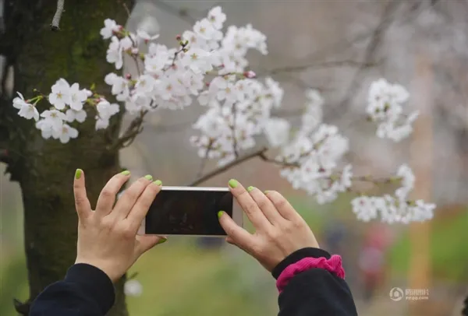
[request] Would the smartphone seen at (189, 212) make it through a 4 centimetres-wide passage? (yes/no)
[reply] no
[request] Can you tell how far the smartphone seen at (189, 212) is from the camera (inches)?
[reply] About 35.6 inches from the camera.
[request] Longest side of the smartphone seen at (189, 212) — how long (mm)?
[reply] 132 millimetres or so.
